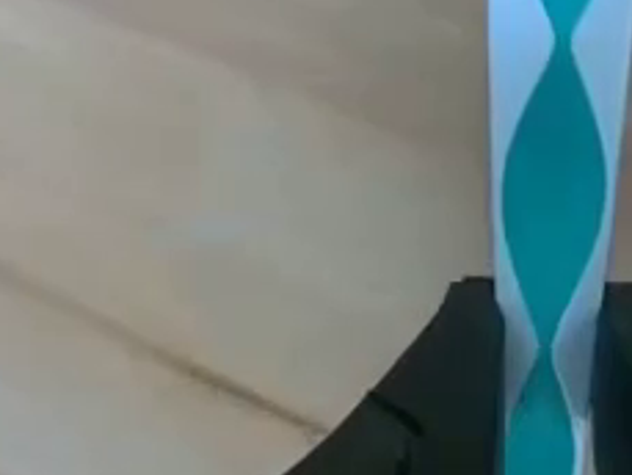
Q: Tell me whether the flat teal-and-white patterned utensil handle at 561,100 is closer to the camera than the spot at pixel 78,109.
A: Yes
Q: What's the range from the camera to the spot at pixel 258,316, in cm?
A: 13.4 centimeters
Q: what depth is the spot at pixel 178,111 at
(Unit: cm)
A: 12.3 centimeters
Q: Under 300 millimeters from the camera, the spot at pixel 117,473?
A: Yes
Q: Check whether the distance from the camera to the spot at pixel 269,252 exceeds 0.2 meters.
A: No
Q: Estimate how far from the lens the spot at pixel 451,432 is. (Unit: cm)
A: 6.9 centimeters
